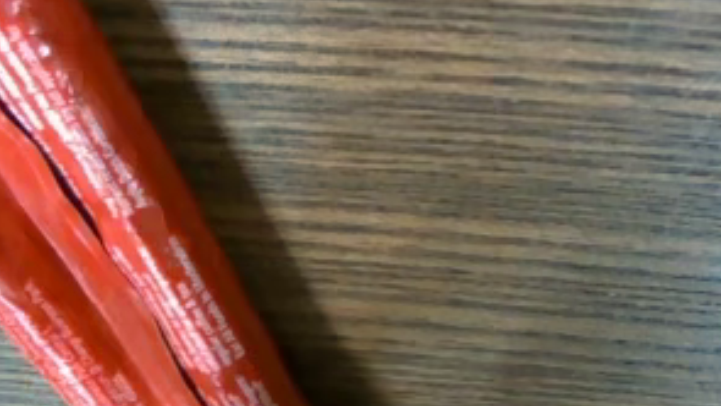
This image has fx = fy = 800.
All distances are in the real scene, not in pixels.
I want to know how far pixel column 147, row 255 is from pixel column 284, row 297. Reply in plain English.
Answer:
1.8cm
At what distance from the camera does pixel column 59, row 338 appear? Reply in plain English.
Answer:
Somewhere near 9.0cm.
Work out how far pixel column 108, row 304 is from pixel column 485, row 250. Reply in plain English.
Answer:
The distance is about 4.3cm.
